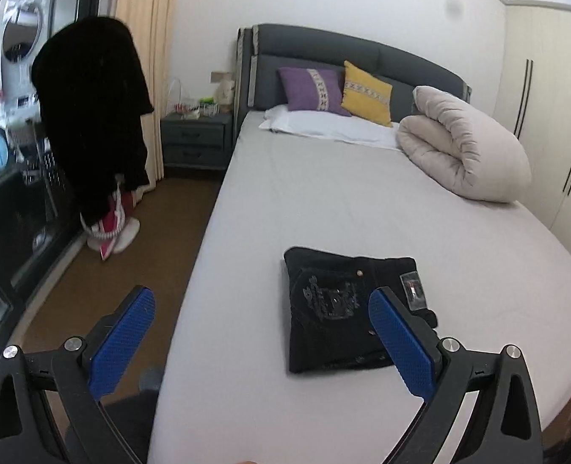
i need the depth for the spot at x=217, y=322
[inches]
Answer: ~14.2 inches.
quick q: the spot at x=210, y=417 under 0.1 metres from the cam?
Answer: Nope.
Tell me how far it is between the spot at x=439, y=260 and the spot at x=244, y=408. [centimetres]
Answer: ~54.4 centimetres.
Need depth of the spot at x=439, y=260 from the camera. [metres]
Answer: ~0.565 metres.
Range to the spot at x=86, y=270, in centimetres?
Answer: ~110.3 centimetres.
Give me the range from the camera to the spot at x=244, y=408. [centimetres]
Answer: ~25.8 centimetres.
